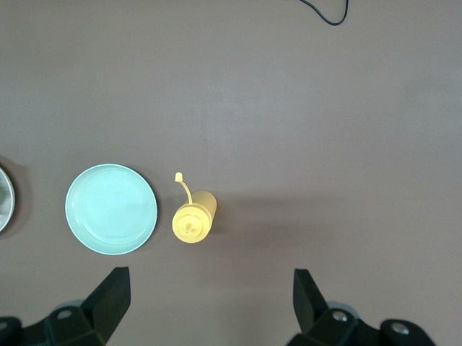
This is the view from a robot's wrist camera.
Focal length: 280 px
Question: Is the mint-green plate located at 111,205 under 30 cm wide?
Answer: Yep

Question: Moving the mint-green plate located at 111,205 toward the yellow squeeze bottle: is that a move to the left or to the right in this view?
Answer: right

